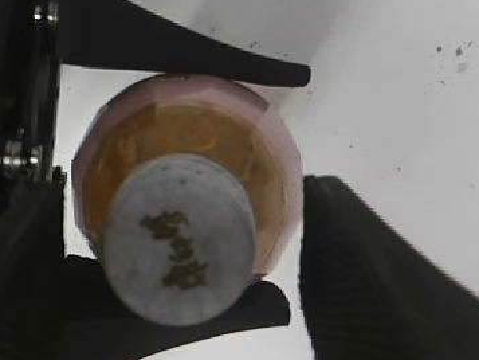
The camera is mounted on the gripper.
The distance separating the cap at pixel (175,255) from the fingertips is 0.5cm.
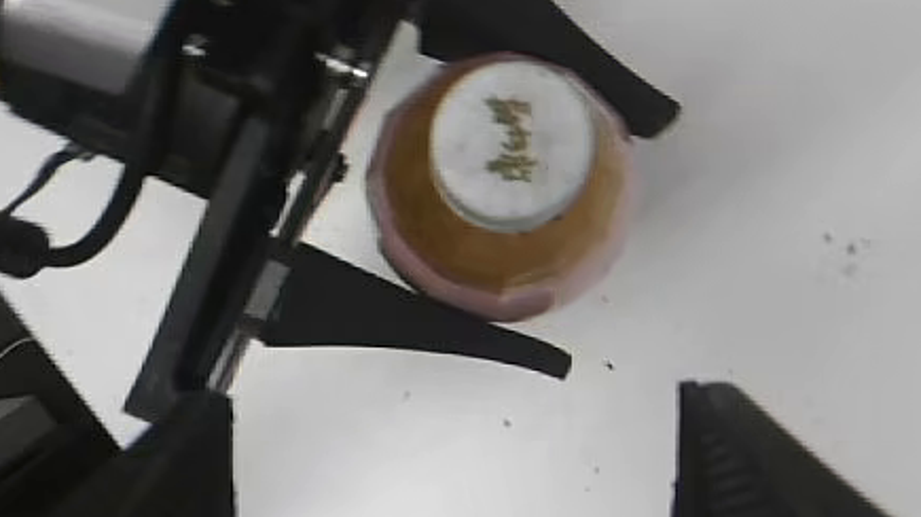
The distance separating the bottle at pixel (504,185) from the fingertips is 6.7cm.
